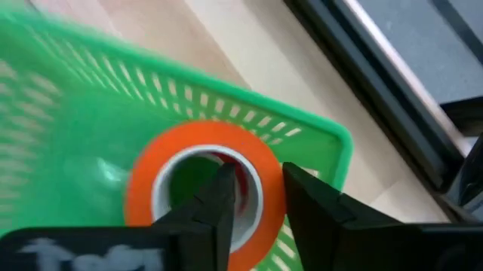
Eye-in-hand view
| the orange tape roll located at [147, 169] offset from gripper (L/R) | Left by 5 cm. |
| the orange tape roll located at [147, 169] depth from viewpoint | 10 cm. |
